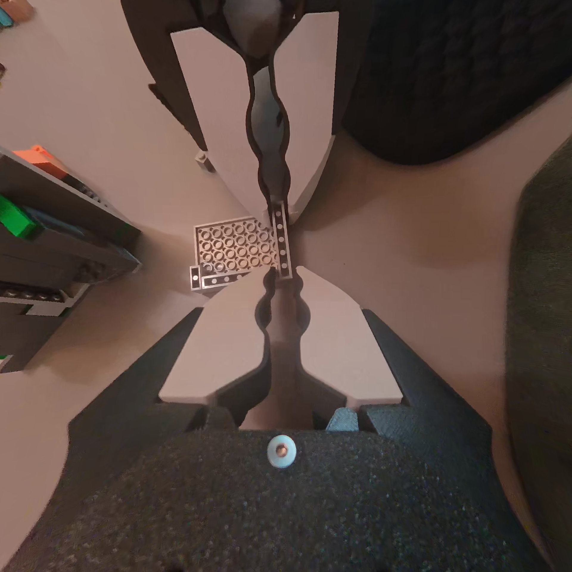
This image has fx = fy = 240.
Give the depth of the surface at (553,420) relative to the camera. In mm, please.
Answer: 105 mm
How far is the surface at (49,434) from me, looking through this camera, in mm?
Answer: 159 mm
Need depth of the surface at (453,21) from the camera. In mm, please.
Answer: 153 mm
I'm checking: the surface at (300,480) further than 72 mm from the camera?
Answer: no
